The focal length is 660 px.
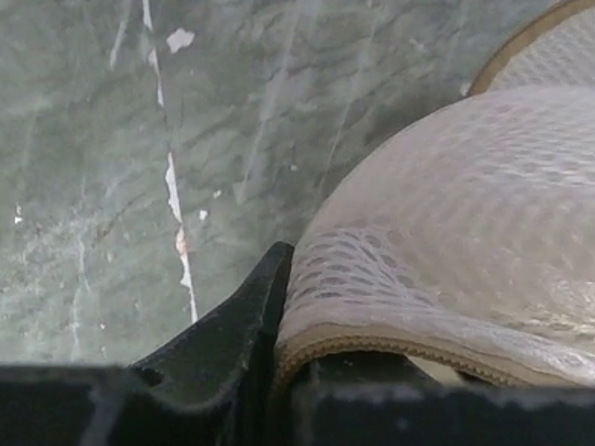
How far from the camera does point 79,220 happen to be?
217 millimetres

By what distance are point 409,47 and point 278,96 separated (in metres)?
0.052

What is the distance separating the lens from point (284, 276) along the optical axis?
11.9cm

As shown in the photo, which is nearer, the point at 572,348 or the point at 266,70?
the point at 572,348

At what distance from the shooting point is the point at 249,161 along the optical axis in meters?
0.229

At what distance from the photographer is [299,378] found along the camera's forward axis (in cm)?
7.9

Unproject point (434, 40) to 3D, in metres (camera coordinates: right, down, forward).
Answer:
(0.051, -0.068, 0.237)

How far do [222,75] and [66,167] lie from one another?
58mm

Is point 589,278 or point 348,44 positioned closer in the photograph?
point 589,278

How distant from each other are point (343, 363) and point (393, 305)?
1.5 centimetres

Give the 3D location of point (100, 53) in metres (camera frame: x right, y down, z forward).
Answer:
(-0.060, -0.052, 0.200)

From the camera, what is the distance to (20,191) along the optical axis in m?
0.207

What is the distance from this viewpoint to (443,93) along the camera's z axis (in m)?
0.246

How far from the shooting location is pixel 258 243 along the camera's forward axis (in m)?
0.242

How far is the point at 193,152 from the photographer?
0.726 feet

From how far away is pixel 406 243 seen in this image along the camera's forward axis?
0.104 meters

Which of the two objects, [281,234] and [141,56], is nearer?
[141,56]

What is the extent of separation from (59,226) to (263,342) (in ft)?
0.479

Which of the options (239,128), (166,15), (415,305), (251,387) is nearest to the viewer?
(251,387)

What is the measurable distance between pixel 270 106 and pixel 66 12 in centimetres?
7.1

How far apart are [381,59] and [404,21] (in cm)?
1.6

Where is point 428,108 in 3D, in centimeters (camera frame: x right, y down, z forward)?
(5.0, -4.4, 24.6)

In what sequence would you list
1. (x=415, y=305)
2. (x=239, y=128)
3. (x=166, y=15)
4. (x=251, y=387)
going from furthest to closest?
(x=239, y=128), (x=166, y=15), (x=415, y=305), (x=251, y=387)
